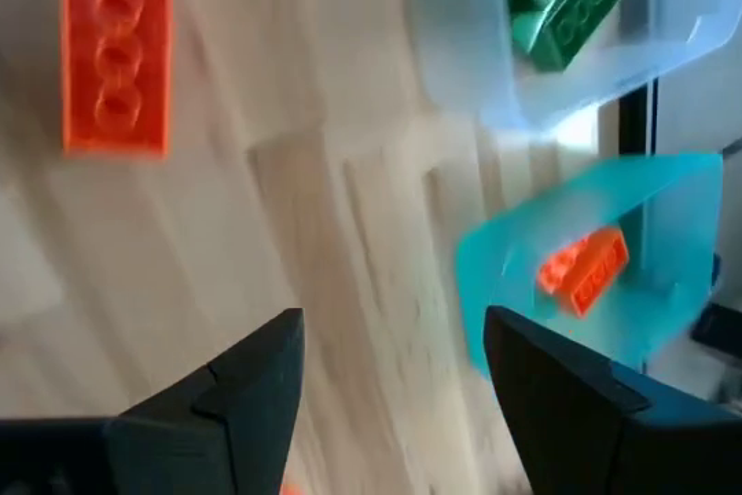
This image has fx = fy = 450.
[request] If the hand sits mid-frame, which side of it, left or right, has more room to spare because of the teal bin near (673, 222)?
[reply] left
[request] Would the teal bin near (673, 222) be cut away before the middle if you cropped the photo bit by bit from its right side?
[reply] yes
